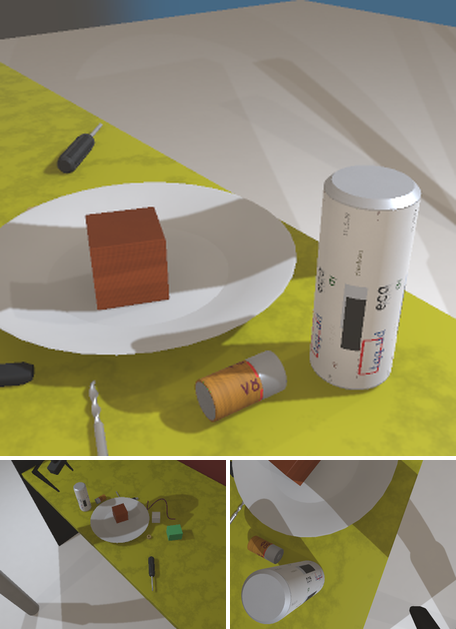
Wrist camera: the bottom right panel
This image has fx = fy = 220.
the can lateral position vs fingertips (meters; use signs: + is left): +0.03
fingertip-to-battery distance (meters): 0.24
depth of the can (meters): 0.20
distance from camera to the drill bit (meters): 0.37
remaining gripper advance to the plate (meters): 0.25
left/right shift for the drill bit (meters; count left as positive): +0.15
